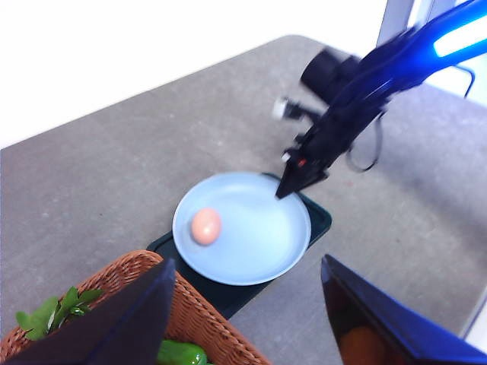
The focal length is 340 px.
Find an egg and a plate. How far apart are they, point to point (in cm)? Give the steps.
Egg: at (207, 222), depth ≈ 52.3 cm
Plate: at (262, 239), depth ≈ 54.2 cm
Offset across the image ≈ 9.0 cm
Depth offset = 54.2 - 52.3 = 1.9 cm
Distance = √(offset across the image² + depth offset²) = √(9.0² + 1.9²) = 9.2 cm
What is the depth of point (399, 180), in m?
0.66
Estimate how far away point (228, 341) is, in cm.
37.6
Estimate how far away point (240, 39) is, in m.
1.01
